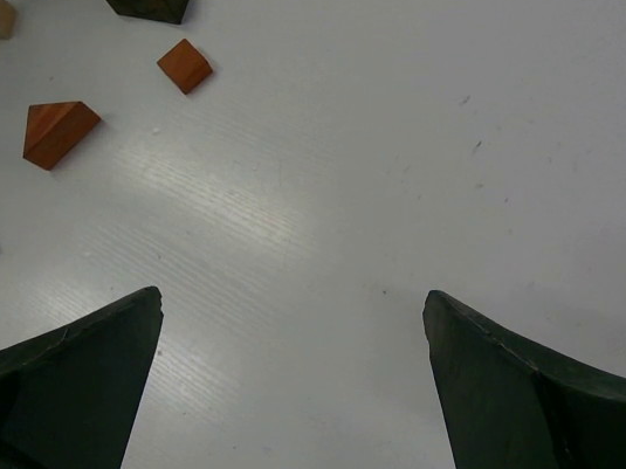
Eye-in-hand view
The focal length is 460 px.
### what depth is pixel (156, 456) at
305mm.

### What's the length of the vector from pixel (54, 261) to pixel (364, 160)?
244mm.

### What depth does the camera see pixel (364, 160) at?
334mm.

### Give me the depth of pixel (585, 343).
292mm.

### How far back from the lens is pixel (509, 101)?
332mm.

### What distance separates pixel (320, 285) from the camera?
318mm.

